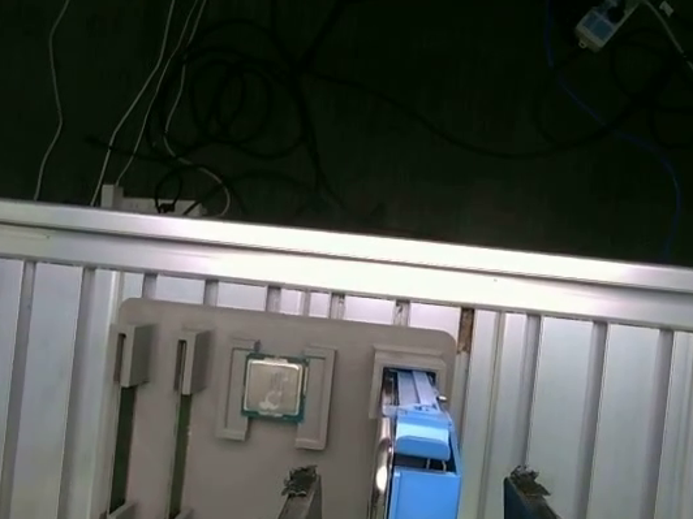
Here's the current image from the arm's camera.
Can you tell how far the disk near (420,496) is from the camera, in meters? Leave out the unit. 0.153
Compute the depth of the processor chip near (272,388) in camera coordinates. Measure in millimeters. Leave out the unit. 298
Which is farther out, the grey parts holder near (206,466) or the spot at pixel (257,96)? spot at pixel (257,96)
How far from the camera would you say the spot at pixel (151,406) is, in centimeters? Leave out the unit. 31.4
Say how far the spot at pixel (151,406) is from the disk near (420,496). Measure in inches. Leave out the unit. 8.5
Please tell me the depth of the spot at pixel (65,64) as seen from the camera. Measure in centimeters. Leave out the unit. 124.9
